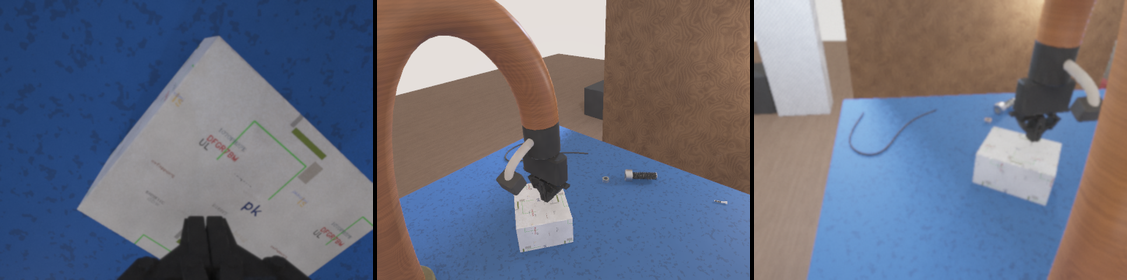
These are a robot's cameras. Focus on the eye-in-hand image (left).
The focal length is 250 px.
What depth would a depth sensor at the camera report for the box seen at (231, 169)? 11.5 centimeters
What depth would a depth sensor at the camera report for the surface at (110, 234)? 20.8 centimeters
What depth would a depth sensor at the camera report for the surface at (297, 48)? 15.6 centimeters
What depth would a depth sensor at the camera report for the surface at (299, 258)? 13.7 centimeters
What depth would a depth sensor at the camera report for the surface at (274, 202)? 12.3 centimeters
